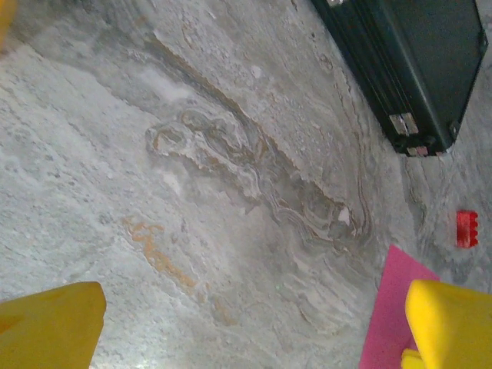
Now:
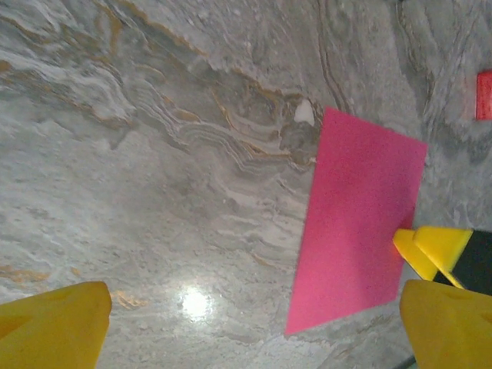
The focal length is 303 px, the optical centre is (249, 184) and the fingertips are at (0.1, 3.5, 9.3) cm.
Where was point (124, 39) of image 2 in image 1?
[266, 156]
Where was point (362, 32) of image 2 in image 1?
[382, 171]
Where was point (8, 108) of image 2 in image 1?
[210, 182]
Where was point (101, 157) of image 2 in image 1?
[239, 218]
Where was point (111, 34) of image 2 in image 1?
[261, 153]
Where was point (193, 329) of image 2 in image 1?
[254, 356]
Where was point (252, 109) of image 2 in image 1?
[316, 207]
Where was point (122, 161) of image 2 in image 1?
[248, 223]
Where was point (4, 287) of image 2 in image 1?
[175, 284]
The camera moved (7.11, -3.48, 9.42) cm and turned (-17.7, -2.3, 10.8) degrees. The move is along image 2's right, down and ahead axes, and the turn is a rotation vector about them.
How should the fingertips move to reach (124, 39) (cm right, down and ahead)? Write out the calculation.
Match in image 1: (266, 156)
Lens distortion: small
Without the rotation = (266, 156) rotated by (17.7, 2.3, -10.8) degrees = (265, 52)
Parallax in x = 265 − 124 = 141 px
Pixels from centre = 265 − 249 = 16 px
Depth = (focal length × move right − pixels from centre × move ahead) / parallax = (303 × 7.11 − 16 × 9.42) / 141 = (2154.33 − 150.72) / 141 = 2003.61 / 141 = 14.2 cm
Right of the camera = (x − centre x) × depth / focal length = (124 − 249) × 14.2 / 303 = -5.9 cm
Down from the camera = (y − centre y) × depth / focal length = (39 − 184) × 14.2 / 303 = -6.8 cm
From the fingertips = (right, down, depth) − fingertips = (-5.9, -6.8, 14.2) − (0.1, 3.5, 9.3) = (-6.0, -10.3, 4.9) cm
Would closing now pinch that exact spot? no
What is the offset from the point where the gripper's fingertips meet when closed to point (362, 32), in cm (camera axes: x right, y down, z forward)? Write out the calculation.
Match in image 1: (382, 171)
Lens distortion: small
Without the rotation = (382, 171) rotated by (17.7, 2.3, -10.8) degrees = (393, 43)
Parallax in x = 393 − 362 = 31 px
Pixels from centre = 393 − 249 = 144 px
Depth = (focal length × move right − pixels from centre × move ahead) / parallax = (303 × 7.11 − 144 × 9.42) / 31 = (2154.33 − 1356.48) / 31 = 797.85 / 31 = 25.7 cm
Right of the camera ≈ 9.7 cm
Down from the camera ≈ -13.1 cm
From the fingertips = (right, down, depth) − fingertips = (9.7, -13.1, 25.7) − (0.1, 3.5, 9.3) = (9.6, -16.6, 16.4) cm
Would closing now pinch that exact spot? no
